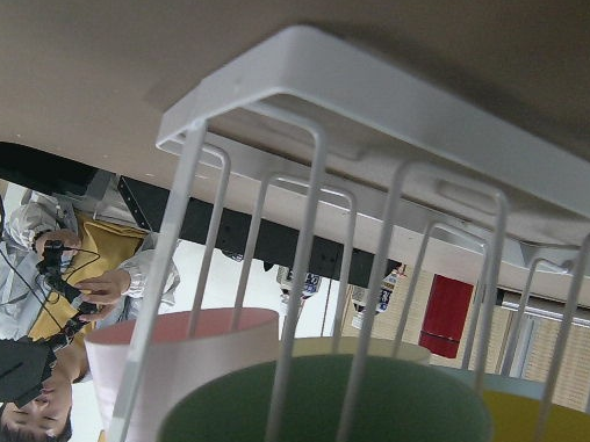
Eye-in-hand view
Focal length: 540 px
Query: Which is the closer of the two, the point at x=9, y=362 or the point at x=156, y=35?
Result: The point at x=156, y=35.
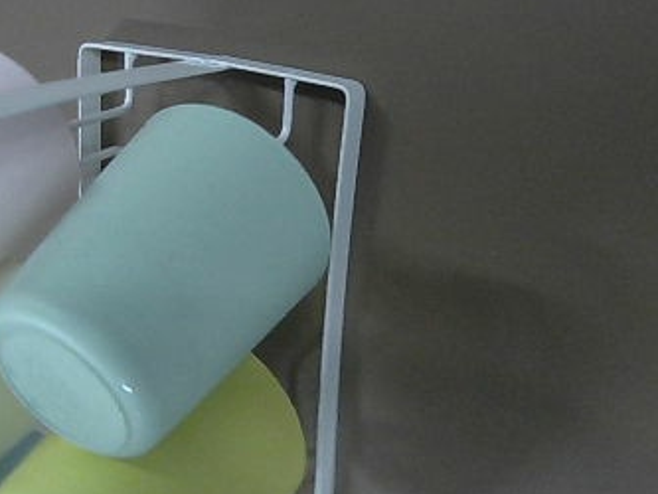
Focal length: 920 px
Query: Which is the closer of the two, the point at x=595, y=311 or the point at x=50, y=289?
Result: The point at x=50, y=289.
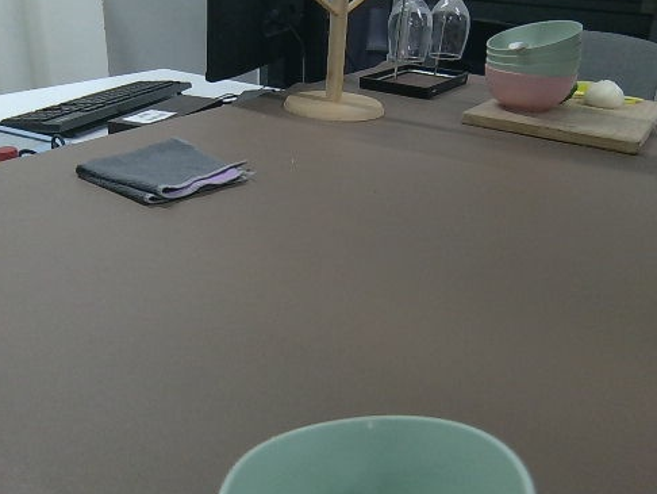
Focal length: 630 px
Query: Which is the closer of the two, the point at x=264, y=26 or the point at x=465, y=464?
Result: The point at x=465, y=464.
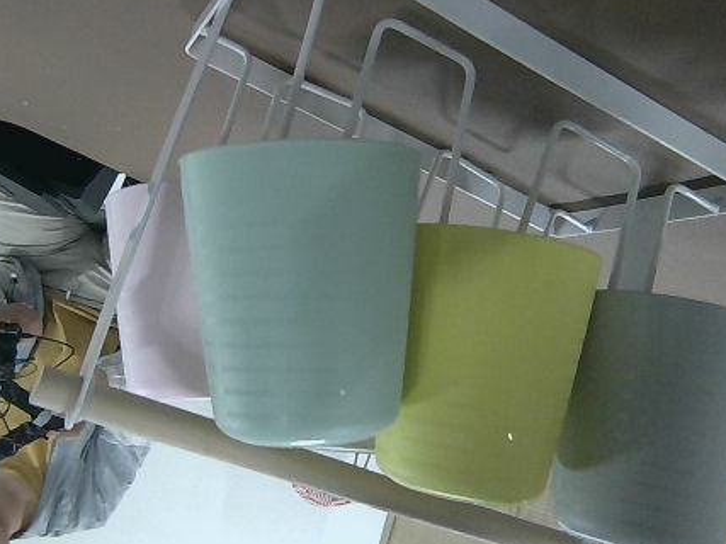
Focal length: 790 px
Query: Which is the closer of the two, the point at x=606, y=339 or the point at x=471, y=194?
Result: The point at x=606, y=339.
